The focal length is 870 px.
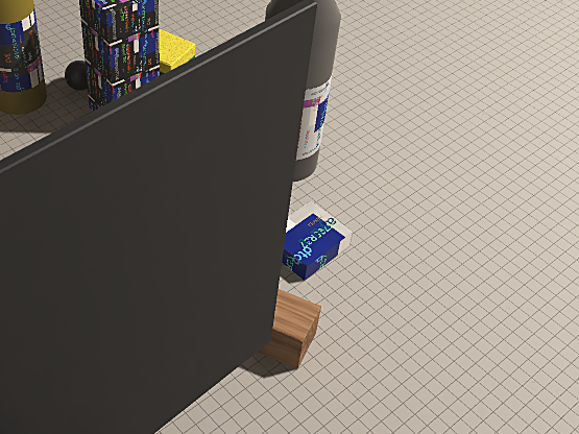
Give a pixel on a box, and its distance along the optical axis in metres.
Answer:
(118, 37), 1.076 metres

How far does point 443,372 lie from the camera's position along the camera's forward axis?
96.8 cm

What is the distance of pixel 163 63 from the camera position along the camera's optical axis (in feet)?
4.13

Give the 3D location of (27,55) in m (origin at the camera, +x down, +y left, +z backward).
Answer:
(-0.215, 0.349, -1.135)

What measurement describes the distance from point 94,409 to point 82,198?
21.8cm

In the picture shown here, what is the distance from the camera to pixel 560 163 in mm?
1227

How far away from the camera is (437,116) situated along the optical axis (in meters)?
1.27

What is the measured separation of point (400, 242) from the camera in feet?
3.59

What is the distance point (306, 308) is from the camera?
0.94 m

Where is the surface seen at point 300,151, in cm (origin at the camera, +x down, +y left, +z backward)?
(-8.4, -1.5, -111.4)

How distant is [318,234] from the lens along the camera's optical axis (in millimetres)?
1054

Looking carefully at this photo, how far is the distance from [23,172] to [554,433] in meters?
0.69

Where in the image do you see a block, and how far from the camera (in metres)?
(292, 329), 0.922 metres

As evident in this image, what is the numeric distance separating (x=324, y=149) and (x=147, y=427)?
1.882ft

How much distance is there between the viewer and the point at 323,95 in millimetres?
1066

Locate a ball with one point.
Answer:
[76, 75]
